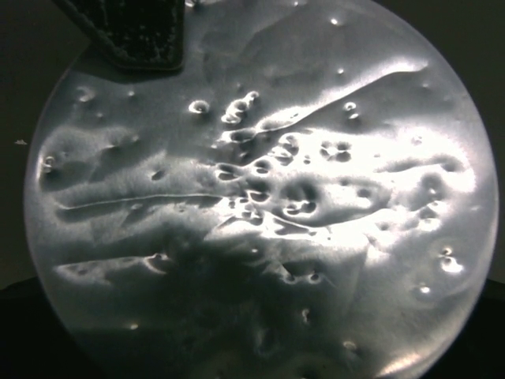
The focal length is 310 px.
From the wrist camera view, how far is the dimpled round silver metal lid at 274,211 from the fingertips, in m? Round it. 0.09 m
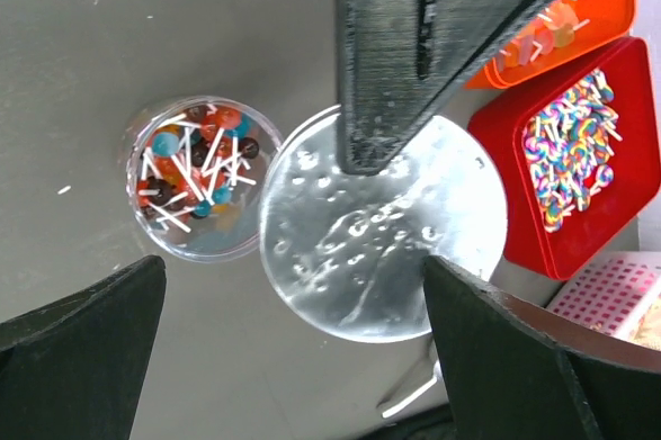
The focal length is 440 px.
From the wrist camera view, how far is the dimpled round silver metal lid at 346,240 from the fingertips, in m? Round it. 0.02 m
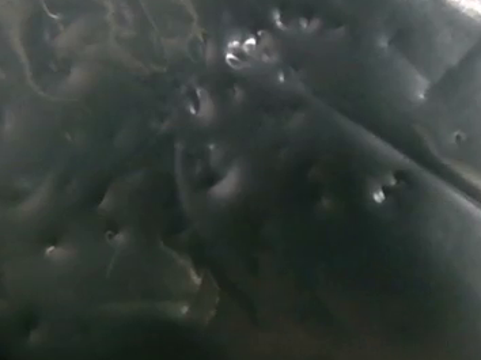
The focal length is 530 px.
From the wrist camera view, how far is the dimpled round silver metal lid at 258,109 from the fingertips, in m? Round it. 0.09 m
